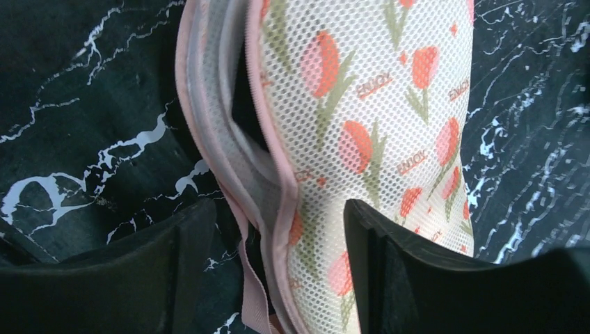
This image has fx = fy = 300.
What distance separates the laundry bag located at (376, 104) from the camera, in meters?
About 0.157 m
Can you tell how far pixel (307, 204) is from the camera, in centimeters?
About 16.1 cm
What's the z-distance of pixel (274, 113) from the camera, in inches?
About 5.6 in
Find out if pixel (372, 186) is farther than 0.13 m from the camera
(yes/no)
Yes
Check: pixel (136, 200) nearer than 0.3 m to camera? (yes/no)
Yes
